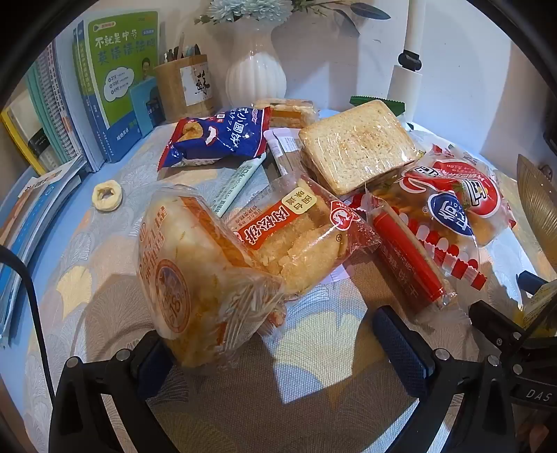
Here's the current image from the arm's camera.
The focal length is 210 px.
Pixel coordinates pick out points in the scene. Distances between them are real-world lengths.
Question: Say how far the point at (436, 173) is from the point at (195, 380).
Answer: It comes to 19.5 cm.

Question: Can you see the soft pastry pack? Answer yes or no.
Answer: yes

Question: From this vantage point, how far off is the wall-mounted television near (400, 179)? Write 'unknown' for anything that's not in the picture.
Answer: unknown

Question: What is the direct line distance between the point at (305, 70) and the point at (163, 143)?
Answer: It comes to 26.0 cm.

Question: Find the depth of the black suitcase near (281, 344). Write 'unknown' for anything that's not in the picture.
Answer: unknown

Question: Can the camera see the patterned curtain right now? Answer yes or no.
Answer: no

